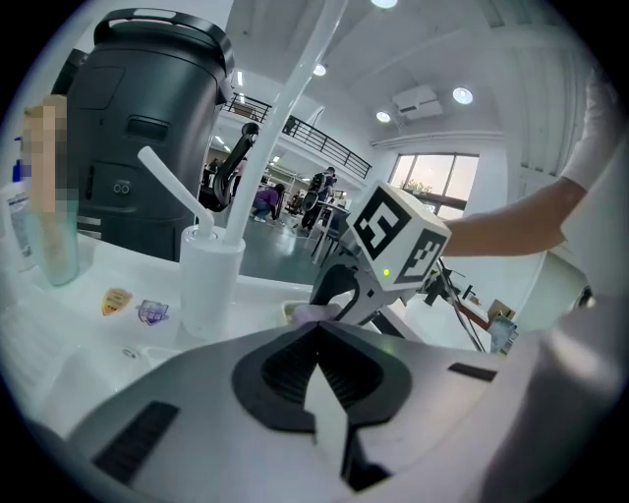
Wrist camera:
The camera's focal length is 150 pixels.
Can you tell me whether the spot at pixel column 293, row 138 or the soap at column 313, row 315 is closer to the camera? The soap at column 313, row 315
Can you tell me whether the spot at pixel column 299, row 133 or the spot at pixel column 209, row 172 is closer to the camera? The spot at pixel column 209, row 172
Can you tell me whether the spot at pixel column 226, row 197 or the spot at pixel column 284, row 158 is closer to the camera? The spot at pixel column 226, row 197
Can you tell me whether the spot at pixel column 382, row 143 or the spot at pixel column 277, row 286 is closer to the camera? The spot at pixel column 277, row 286
